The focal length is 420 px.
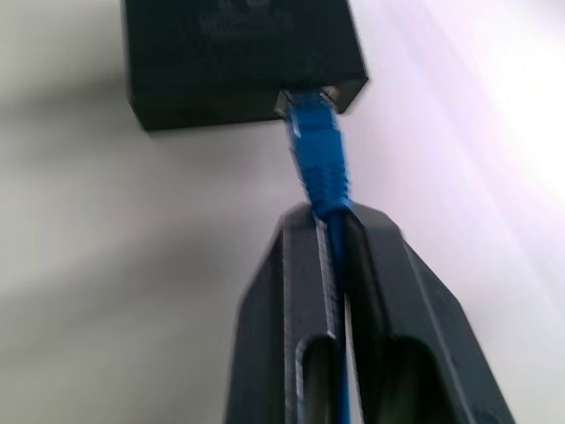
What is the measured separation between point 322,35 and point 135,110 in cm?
5.0

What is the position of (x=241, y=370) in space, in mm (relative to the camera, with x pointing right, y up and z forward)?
(-6, -23, 61)

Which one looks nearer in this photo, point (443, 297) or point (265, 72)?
point (443, 297)

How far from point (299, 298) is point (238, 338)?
0.46 inches

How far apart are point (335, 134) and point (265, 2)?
0.038 meters

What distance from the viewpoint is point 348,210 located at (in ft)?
0.273

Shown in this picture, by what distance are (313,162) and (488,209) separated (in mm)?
75

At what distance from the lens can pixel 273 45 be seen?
3.86 inches

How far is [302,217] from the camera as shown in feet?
0.281

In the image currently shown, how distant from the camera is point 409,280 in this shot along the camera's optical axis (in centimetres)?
6.7

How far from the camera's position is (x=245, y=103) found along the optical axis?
3.95 inches

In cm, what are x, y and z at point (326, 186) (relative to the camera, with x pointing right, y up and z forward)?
(0.9, 0.5, 8.6)

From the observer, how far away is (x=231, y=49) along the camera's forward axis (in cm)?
9.6

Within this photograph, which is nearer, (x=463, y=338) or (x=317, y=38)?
(x=463, y=338)

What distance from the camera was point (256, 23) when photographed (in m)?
0.098

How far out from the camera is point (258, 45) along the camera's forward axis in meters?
0.097

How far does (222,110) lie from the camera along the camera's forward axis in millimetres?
102

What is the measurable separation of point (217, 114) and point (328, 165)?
0.111 feet

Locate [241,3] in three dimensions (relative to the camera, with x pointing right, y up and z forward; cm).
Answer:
(-1.0, 5.1, 9.9)
